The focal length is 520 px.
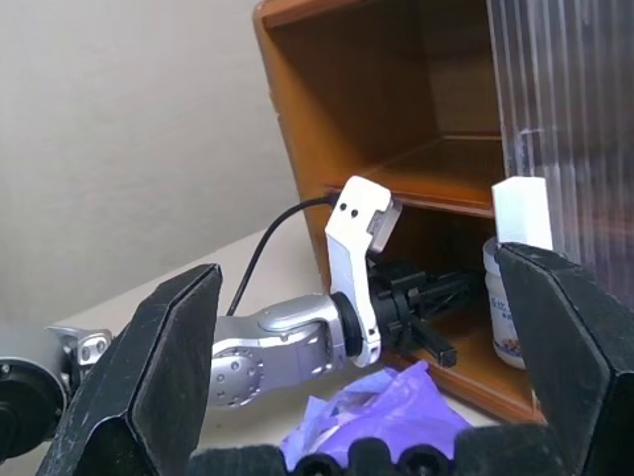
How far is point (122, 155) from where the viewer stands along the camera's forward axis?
0.712 m

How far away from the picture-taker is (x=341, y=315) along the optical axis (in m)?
0.314

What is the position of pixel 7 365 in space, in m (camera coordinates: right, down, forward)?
(-0.153, 0.063, 0.250)

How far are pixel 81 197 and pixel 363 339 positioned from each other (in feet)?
1.746

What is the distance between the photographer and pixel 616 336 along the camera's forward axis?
0.231ft

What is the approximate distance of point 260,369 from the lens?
0.301 m

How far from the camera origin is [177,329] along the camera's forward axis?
8.0 centimetres

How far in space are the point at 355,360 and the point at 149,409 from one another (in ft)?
0.875

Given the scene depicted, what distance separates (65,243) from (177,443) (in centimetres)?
70.1

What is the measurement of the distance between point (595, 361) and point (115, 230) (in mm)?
736

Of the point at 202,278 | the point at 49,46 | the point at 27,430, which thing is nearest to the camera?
the point at 202,278

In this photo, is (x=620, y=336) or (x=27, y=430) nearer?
(x=620, y=336)

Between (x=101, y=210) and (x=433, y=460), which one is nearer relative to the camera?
(x=433, y=460)

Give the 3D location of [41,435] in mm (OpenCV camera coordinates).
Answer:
(-142, 102, 261)

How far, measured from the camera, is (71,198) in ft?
2.264

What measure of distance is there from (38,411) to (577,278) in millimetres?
263

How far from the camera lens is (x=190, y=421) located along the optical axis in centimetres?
8.1

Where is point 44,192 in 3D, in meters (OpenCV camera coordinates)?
(-0.360, -0.060, 0.668)

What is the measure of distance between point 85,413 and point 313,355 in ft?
0.830

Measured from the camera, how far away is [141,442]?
66 millimetres

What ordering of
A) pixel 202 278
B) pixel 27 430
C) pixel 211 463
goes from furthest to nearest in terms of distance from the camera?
pixel 27 430, pixel 202 278, pixel 211 463

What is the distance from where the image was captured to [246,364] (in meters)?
0.297

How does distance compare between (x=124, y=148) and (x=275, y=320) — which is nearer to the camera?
(x=275, y=320)
